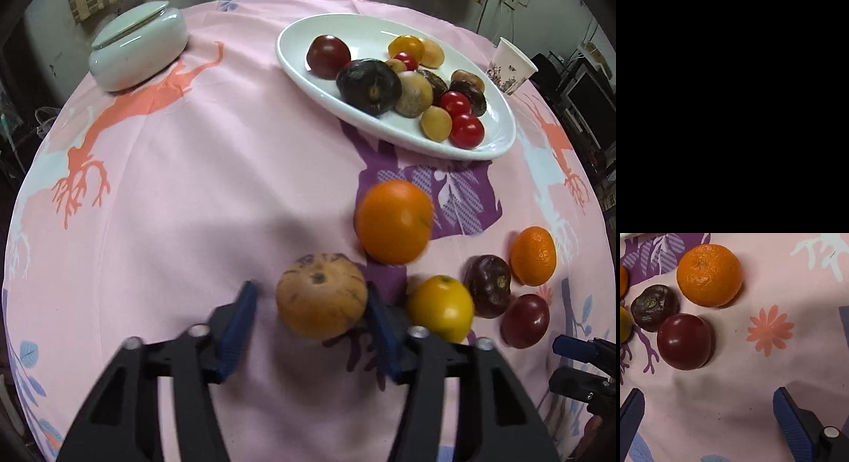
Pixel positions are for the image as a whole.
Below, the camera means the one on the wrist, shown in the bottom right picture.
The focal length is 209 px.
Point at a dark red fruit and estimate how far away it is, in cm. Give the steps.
Location: (686, 341)
Edges: (684, 370), (688, 314)
Size in the image = √((688 - 684)² + (370 - 314)²) = 56 px
Actual size ≈ 3.9 cm
Distance from the camera = focal length · actual size / size in the image = 209 · 3.9 / 56 = 14.6 cm
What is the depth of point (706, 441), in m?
0.14
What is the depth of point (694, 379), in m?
0.16
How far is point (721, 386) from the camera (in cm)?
14.6
